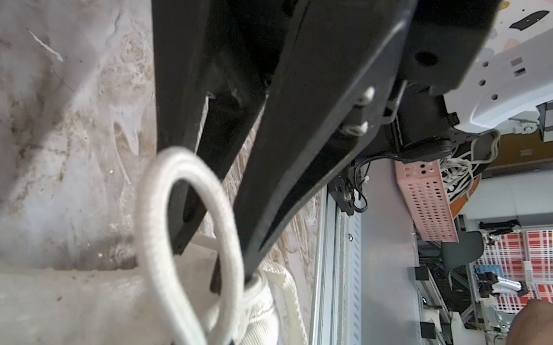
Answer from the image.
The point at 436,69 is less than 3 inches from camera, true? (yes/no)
No
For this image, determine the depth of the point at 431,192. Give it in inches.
Close to 33.3 inches.
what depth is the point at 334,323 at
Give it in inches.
Roughly 14.8 inches from the viewpoint.
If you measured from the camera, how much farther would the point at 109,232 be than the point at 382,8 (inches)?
The point at 109,232 is farther by 2.8 inches.
